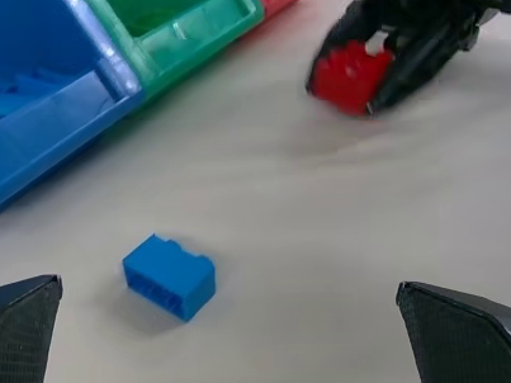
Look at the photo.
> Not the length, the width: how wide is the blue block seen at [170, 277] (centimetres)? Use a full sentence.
The blue block seen at [170, 277] measures 2.4 cm across.
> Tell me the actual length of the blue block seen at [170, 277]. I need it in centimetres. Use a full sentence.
The longest side of the blue block seen at [170, 277] is approximately 3.6 cm.
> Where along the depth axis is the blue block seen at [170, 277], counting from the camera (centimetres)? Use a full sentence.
Judging by eye, the blue block seen at [170, 277] is 19.0 cm from the camera.
